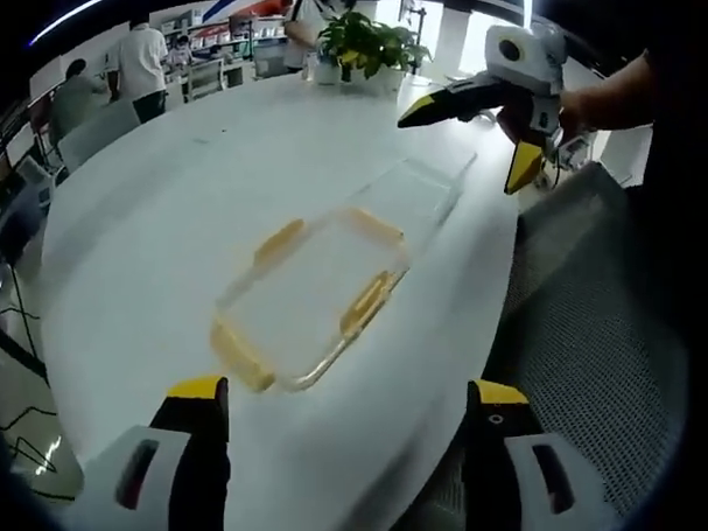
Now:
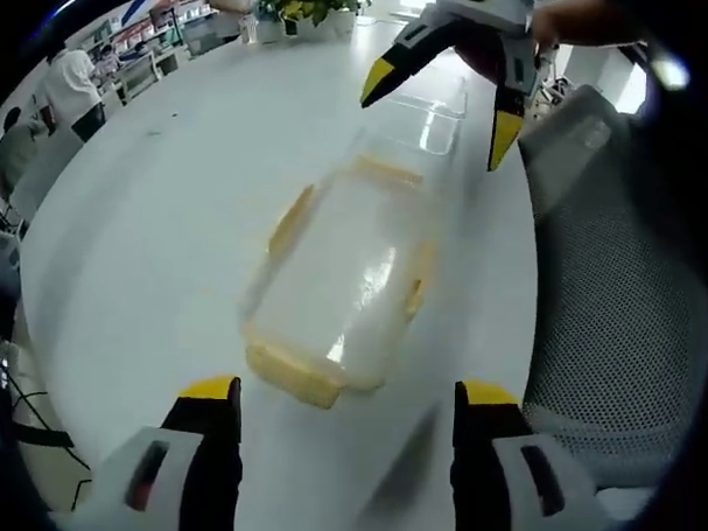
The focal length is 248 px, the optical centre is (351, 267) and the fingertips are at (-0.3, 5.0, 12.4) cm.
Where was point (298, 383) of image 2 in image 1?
[242, 365]
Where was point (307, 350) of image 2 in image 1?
[259, 343]
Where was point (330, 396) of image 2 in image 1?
[261, 381]
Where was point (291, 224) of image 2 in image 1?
[276, 248]
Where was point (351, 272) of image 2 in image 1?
[315, 295]
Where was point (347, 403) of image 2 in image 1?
[275, 392]
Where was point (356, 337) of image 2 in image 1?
[302, 344]
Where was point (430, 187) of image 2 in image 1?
[410, 243]
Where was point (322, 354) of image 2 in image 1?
[269, 350]
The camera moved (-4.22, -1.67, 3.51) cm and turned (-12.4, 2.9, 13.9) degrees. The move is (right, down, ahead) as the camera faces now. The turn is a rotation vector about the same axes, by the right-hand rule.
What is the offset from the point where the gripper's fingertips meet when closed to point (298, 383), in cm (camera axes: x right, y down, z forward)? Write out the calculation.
In image 1: (242, 365)
Lens distortion: too large to triangulate
Depth by eye ≈ 14.5 cm
Right of the camera ≈ -3.5 cm
Down from the camera ≈ 7.5 cm
Offset = (right, down, depth) - fingertips = (-3.5, 7.5, 14.5) - (-0.3, 5.0, 12.4) = (-3.2, 2.5, 2.1) cm
Between the fingers? no
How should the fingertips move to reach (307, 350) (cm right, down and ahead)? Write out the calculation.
In image 1: (259, 343)
Lens distortion: too large to triangulate
Depth by eye ≈ 15.6 cm
Right of the camera ≈ -2.9 cm
Down from the camera ≈ 5.5 cm
Offset = (right, down, depth) - fingertips = (-2.9, 5.5, 15.6) - (-0.3, 5.0, 12.4) = (-2.6, 0.5, 3.2) cm
Between the fingers? no
